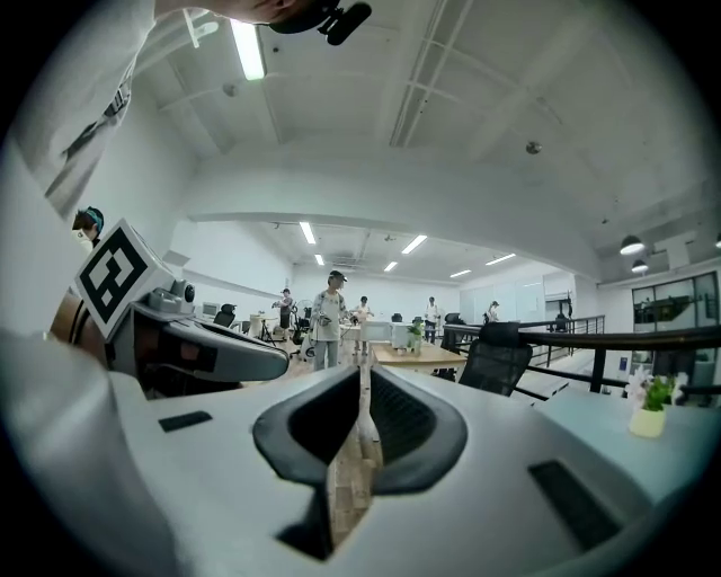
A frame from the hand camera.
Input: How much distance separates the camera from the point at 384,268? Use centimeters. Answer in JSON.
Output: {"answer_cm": 496.6}
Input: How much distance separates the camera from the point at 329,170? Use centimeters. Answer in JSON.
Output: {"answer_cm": 178.5}
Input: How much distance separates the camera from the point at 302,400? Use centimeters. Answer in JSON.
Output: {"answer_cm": 6.2}
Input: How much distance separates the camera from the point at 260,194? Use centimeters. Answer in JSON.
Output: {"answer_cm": 166.9}
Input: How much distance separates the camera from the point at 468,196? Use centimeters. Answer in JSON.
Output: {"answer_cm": 193.9}
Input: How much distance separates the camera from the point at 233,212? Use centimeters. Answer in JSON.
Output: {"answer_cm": 161.1}
